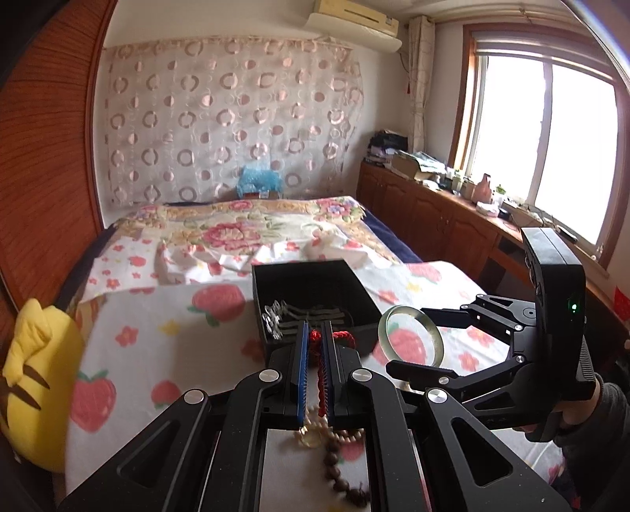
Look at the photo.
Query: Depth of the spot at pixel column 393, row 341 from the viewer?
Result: Approx. 0.295 m.
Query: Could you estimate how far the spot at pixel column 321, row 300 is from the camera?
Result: Approx. 0.338 m.
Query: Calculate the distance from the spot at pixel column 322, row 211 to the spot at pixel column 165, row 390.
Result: Approx. 1.311 m.
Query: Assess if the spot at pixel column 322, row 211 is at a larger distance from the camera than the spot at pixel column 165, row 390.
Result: Yes.
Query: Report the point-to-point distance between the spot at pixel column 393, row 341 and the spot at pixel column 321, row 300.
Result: Approx. 0.115 m.
